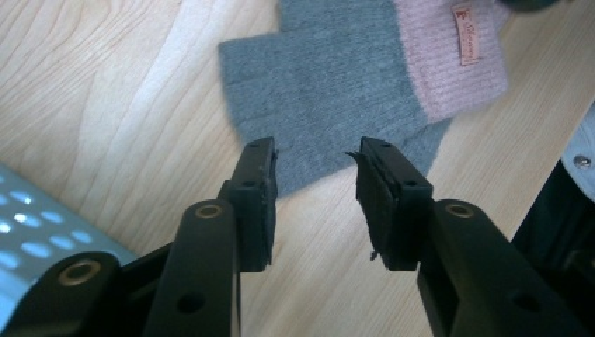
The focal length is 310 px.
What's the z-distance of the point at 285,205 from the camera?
Roughly 6.8 in from the viewpoint.
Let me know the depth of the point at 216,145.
That's 6.6 in.
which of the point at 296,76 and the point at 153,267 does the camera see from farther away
The point at 296,76 is further.
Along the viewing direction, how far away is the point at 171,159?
6.5 in or so.
